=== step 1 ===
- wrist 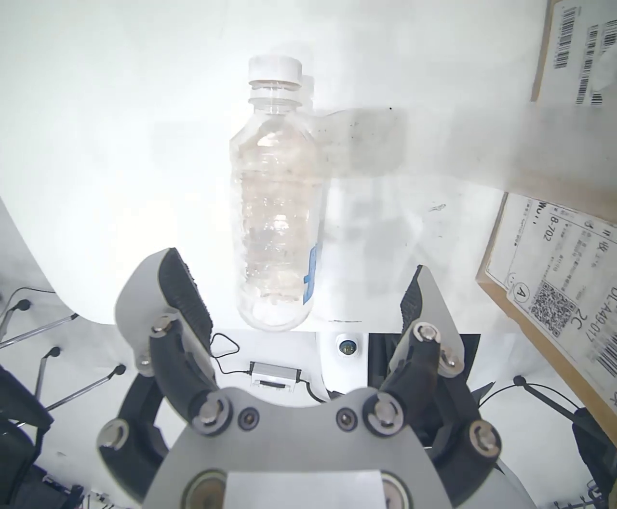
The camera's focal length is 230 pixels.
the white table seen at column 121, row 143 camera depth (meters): 0.178
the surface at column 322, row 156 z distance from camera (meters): 0.174
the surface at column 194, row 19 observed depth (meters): 0.136
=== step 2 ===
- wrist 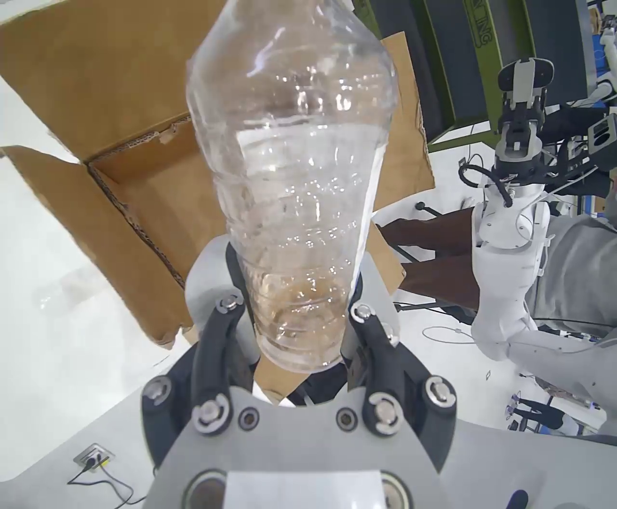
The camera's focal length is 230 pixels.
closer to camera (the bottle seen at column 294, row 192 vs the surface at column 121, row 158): bottle seen at column 294, row 192
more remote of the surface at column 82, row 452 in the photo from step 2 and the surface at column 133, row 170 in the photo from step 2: surface at column 82, row 452 in the photo from step 2
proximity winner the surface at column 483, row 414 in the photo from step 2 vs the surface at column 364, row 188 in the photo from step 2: surface at column 364, row 188 in the photo from step 2
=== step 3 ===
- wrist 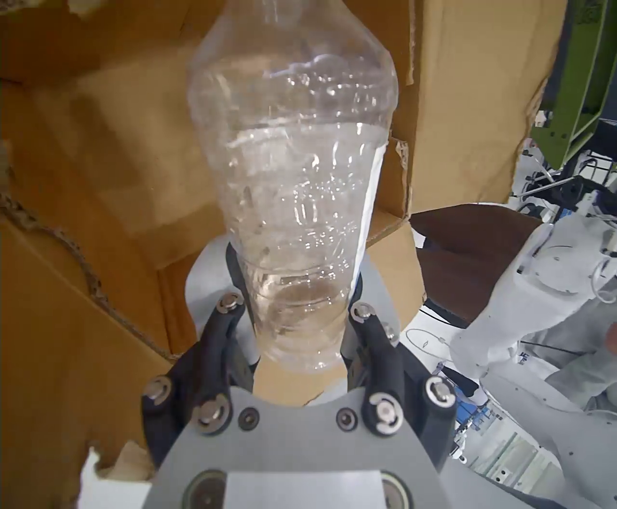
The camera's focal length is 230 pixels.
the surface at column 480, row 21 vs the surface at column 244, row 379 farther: surface at column 480, row 21
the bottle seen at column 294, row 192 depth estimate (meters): 0.074
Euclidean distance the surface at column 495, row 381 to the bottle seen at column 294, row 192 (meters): 0.603
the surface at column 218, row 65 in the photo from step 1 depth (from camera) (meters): 0.149
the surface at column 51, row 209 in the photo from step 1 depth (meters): 0.211
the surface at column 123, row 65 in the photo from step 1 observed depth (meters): 0.150
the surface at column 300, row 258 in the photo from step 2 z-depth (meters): 0.086
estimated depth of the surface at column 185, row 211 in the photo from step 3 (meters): 0.289
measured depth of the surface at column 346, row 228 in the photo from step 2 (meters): 0.085
